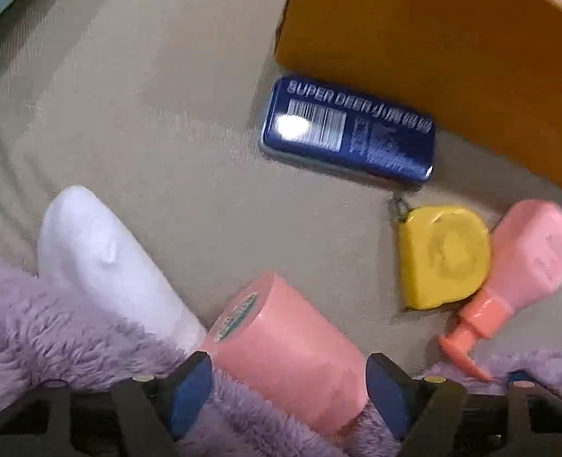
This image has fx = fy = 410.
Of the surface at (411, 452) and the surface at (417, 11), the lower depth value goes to the surface at (411, 452).
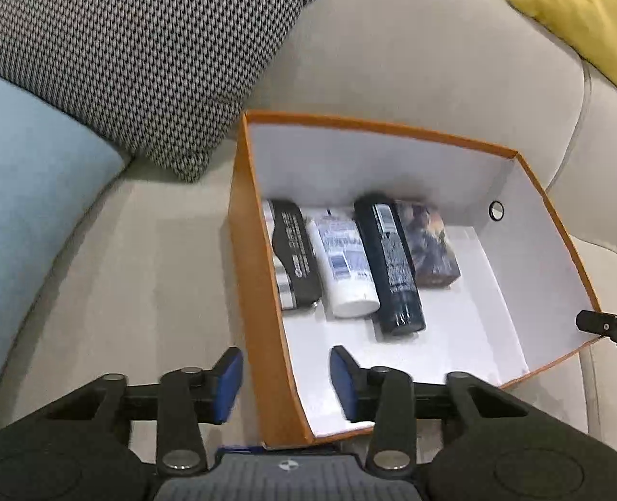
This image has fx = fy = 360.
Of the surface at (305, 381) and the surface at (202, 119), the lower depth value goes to the surface at (305, 381).
